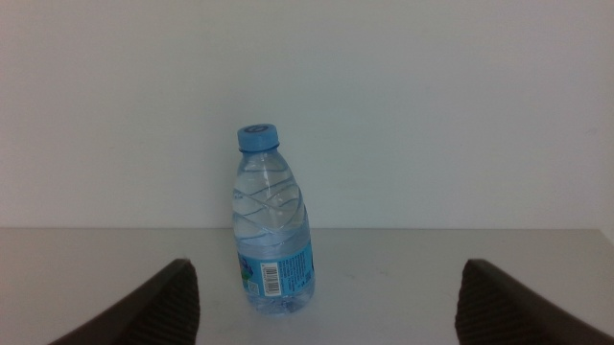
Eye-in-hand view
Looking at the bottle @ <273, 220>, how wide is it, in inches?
2.6 inches

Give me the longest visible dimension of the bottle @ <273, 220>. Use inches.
6.8 inches

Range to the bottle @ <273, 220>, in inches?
14.4 inches

